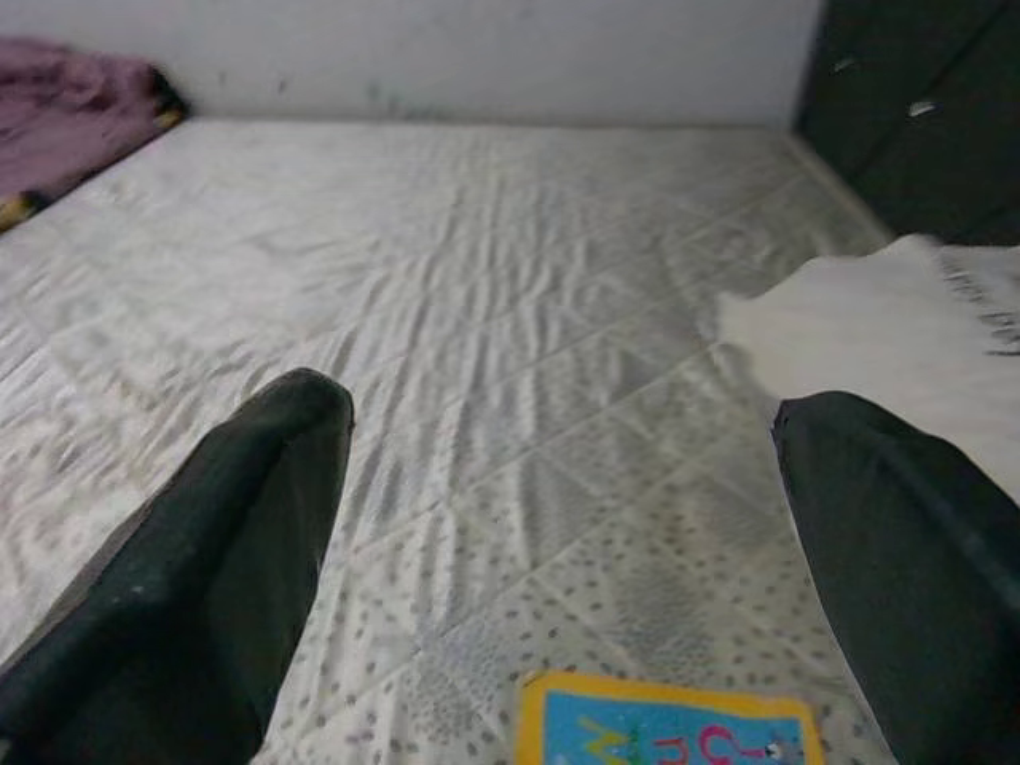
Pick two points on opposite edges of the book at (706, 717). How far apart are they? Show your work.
Physical span ≈ 19.2 cm
Endpoints: (517, 717), (813, 717)
Span in the image = 813 - 517 = 296 px
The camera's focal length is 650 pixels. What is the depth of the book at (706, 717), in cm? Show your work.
Depth = focal length * physical span / span in the image = 650 * 19.2 / 296 = 42.2 cm
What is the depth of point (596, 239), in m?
0.942
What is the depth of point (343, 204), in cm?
104.0
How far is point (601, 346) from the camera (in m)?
0.739
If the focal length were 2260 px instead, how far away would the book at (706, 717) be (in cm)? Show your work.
Depth = focal length * physical span / span in the image = 2260 * 19.2 / 296 = 146.6 cm
